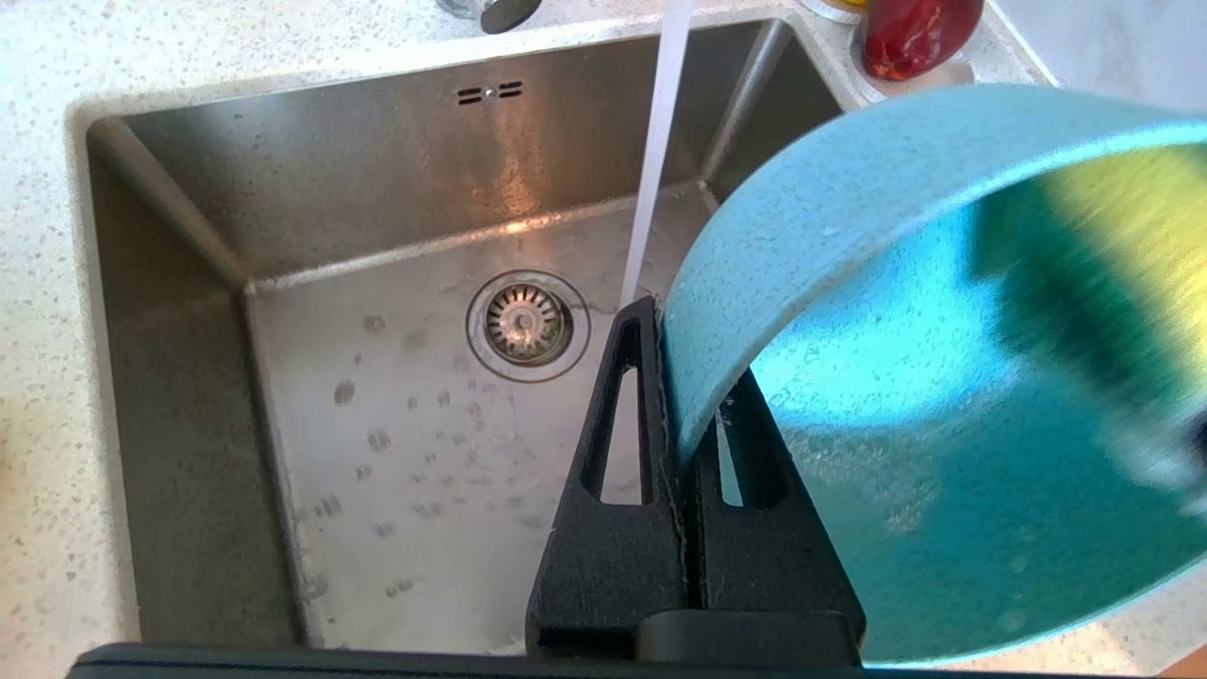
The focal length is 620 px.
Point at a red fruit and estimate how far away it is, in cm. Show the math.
Location: (915, 33)
Opposite edges: (862, 41), (967, 41)
Apparent span = 967 - 862 = 105 px
True span ≈ 7.3 cm
Distance from the camera = focal length * true span / apparent span = 620 * 7.3 / 105 = 43.1 cm
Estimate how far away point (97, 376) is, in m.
0.307
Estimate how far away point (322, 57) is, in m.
0.416
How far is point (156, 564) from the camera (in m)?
0.295
